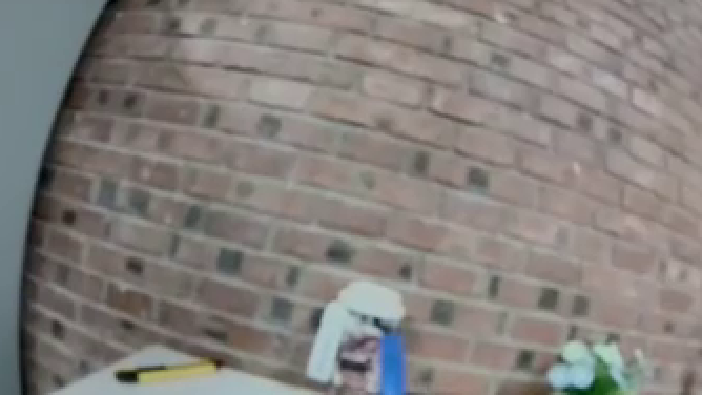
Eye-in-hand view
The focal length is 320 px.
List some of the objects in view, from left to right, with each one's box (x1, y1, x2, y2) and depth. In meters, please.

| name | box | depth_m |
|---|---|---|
| yellow utility knife | [116, 359, 223, 384] | 0.332 |
| white bottle | [307, 279, 406, 387] | 0.396 |

